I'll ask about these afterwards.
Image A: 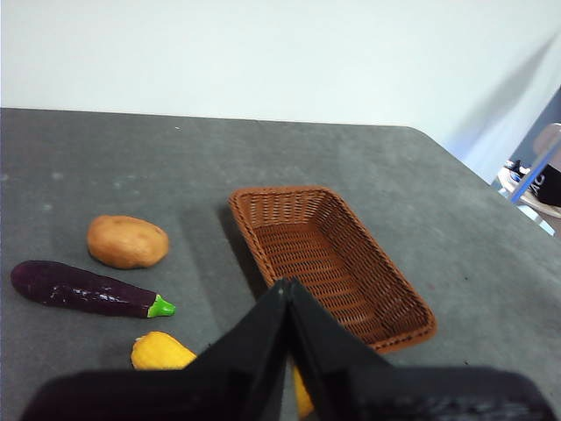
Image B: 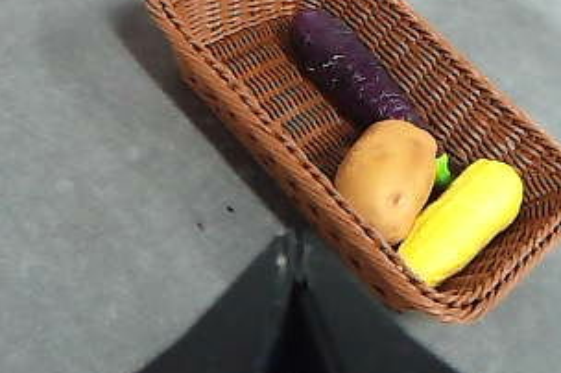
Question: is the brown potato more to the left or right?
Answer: right

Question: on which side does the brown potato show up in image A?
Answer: left

